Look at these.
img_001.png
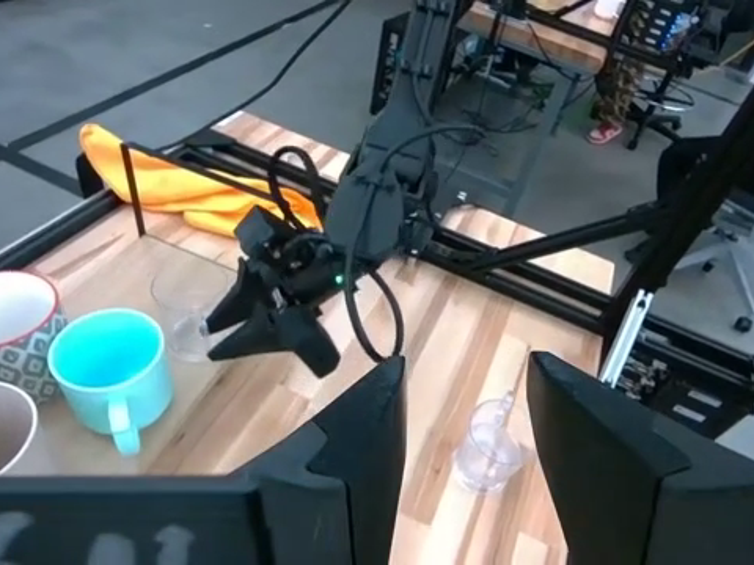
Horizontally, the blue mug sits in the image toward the left.
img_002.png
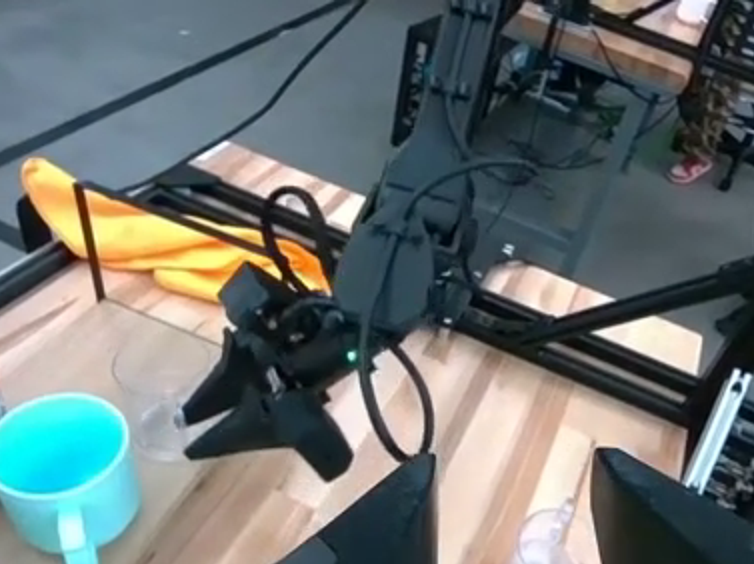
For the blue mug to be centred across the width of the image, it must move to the right.
